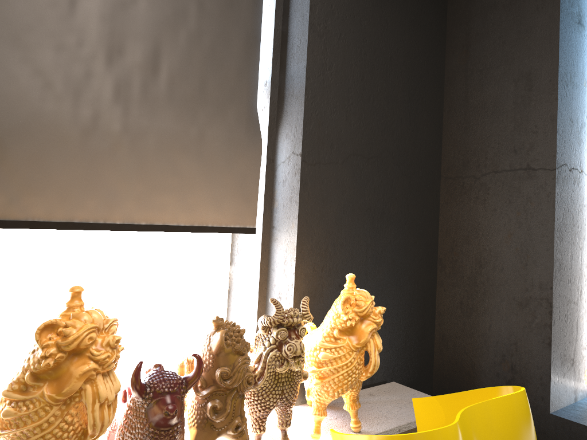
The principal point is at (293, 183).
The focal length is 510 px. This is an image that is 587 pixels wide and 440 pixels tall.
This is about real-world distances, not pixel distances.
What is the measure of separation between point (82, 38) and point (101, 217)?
713 millimetres

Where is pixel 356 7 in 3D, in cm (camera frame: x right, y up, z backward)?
(33, 92, -265)

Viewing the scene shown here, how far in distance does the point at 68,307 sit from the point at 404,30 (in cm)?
231

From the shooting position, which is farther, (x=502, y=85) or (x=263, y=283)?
(x=502, y=85)

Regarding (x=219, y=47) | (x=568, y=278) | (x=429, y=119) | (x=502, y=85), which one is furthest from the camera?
(x=429, y=119)

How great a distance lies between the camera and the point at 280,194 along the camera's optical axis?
8.24 feet

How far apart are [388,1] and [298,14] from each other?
0.61 metres

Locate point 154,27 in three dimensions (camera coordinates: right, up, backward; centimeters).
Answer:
(-60, 67, -219)

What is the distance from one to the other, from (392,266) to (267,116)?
1.08m

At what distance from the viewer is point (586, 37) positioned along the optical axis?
2.81 m

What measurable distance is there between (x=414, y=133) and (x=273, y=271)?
117cm

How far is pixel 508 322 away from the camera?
269 centimetres

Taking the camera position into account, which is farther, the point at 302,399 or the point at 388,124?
the point at 388,124

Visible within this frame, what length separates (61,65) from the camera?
195 cm

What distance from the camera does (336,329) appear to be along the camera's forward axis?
6.39 ft

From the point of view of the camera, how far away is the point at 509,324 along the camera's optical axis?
2.69 meters

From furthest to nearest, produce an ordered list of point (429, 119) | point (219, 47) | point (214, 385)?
point (429, 119) > point (219, 47) > point (214, 385)

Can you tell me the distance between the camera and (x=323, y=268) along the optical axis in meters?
2.48

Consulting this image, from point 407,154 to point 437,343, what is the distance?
1.14 metres

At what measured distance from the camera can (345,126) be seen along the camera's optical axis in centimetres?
259

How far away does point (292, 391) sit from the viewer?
1.86 metres

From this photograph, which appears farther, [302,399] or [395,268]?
[395,268]

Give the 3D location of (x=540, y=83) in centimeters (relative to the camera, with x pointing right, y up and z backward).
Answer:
(130, 52, -266)
